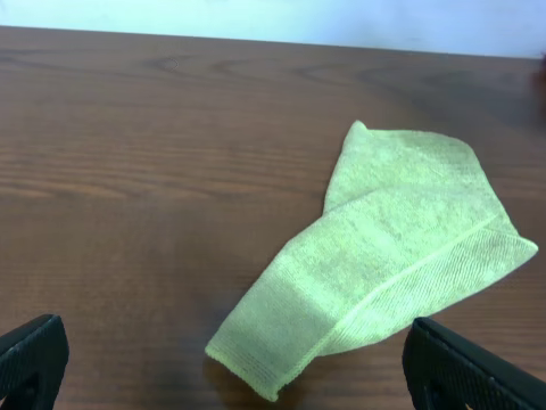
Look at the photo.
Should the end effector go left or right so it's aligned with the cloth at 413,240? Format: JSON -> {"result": "right"}
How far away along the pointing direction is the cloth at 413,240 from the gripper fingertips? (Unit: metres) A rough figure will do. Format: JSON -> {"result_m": 0.20}
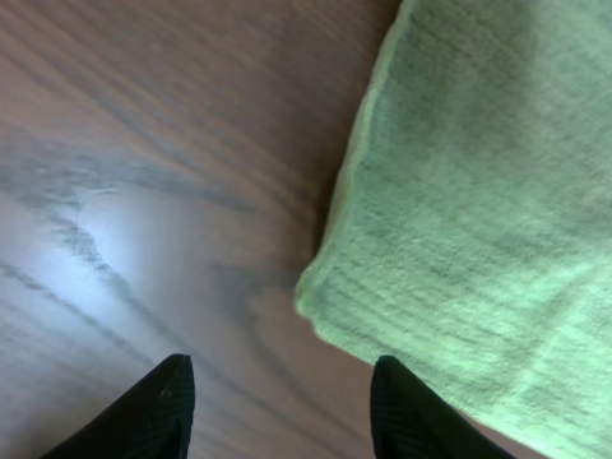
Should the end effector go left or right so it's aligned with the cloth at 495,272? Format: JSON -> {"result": "right"}
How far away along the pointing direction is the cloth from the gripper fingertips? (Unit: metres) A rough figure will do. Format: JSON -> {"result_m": 0.10}
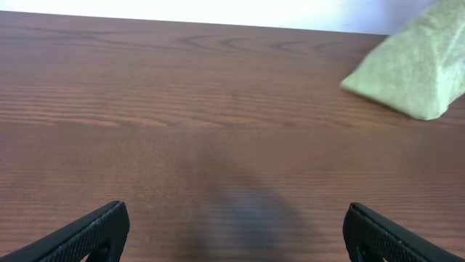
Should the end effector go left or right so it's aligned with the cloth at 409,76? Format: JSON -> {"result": "right"}
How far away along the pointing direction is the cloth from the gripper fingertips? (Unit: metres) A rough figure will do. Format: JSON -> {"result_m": 0.30}
